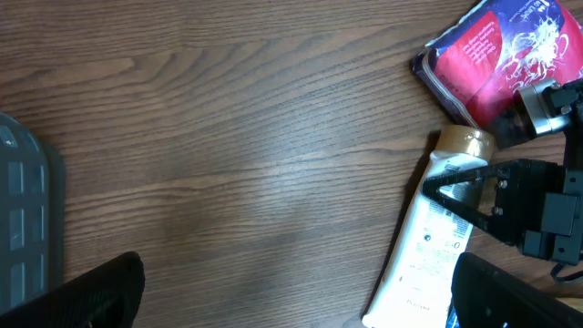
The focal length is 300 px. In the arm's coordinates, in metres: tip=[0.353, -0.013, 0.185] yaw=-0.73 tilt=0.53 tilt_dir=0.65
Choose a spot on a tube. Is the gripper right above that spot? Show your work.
Tube: at (412, 300)
Spot straight below the gripper: (270, 213)
Error right in the picture ≈ 0.134 m
Error up in the picture ≈ -0.081 m
Picture right, in the arm's axes = (cos(yaw), sin(yaw)) = (cos(-0.73), sin(-0.73)) = (0.745, -0.667)
Picture up, in the arm's axes = (-sin(yaw), cos(yaw)) = (0.667, 0.745)
Move = error right · picture right + error up · picture up = 0.134 · (0.745, -0.667) + (-0.081) · (0.667, 0.745) = (0.046, -0.150) m
New position = tip + move = (0.353, -0.013) + (0.046, -0.150) = (0.399, -0.163) m
Distance to move = √(0.046² + (-0.150)²) = 0.157 m
Lined up (within 0.02 m)? 0.157 ≥ 0.02, so no
